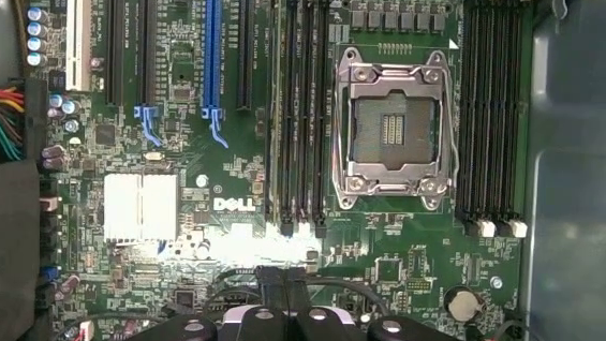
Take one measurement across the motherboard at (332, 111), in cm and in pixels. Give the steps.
Physical span ≈ 30.7 cm
Opposite edges: (48, 111), (527, 111)
Span in pixels = 527 - 48 = 479 px
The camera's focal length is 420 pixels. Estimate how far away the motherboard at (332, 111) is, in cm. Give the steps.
Distance from the camera = focal length × physical span / span in pixels = 420 × 30.7 / 479 = 26.9 cm
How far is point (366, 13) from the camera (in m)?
0.270
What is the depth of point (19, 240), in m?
0.226
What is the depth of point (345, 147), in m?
0.272
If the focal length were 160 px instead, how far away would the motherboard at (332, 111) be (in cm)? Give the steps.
Distance from the camera = focal length × physical span / span in pixels = 160 × 30.7 / 479 = 10.3 cm
